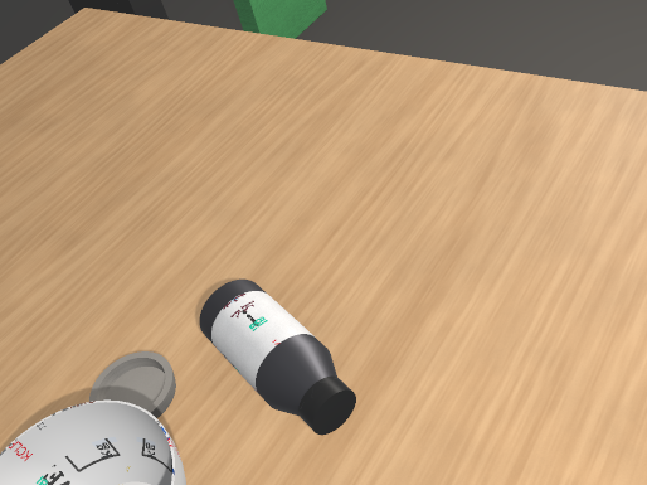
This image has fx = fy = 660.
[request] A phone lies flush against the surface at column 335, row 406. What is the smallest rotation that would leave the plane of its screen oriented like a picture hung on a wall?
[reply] 0°.
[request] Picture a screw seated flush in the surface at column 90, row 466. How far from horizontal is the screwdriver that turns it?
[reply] 31°.
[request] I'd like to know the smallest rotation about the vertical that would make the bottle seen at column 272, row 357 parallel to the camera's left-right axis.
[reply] 52°.
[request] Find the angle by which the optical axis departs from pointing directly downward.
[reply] 47°.
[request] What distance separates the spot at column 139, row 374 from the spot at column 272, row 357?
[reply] 0.116 m.
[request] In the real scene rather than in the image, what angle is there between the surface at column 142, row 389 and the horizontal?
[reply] 0°.
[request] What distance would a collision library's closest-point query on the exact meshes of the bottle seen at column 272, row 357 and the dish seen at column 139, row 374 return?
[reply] 0.029 m.
